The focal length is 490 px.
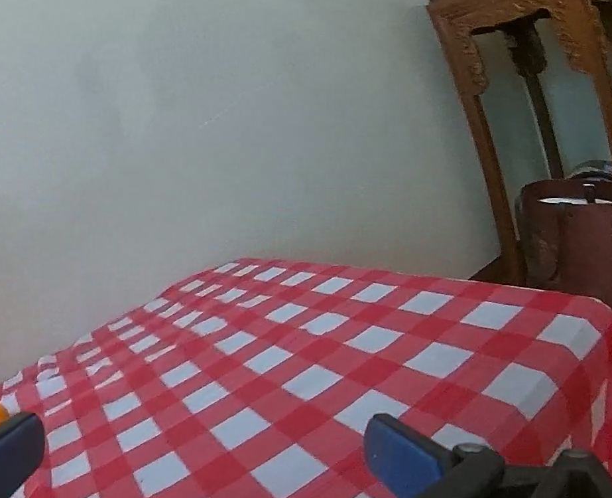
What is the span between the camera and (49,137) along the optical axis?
0.588m

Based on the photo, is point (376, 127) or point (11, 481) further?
point (376, 127)

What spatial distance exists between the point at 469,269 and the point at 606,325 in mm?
770

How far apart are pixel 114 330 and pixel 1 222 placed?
0.694 ft

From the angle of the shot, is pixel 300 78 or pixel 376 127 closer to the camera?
pixel 300 78

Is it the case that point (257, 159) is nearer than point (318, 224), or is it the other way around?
point (257, 159)

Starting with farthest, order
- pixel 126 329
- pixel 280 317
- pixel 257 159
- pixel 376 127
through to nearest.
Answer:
pixel 376 127 > pixel 257 159 > pixel 126 329 > pixel 280 317

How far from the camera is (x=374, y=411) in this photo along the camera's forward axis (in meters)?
0.257

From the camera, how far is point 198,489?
237 millimetres

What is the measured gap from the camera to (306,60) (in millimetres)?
795

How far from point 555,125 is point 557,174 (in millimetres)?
111

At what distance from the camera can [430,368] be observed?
27.7cm

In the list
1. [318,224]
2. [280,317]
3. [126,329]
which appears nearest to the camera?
[280,317]

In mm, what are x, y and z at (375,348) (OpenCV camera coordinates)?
(48, 65, 324)

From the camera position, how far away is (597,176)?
2.887ft

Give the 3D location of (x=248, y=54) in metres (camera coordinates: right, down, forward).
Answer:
(-0.080, -0.310, 0.739)

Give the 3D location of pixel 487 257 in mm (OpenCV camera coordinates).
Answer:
(404, 10, 1040)

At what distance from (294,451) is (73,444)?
0.193 metres

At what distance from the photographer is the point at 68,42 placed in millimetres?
596

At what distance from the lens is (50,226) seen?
0.591 metres

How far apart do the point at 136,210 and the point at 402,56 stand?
0.597 metres

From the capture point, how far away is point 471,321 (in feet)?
1.023

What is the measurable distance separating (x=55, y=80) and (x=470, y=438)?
25.50 inches
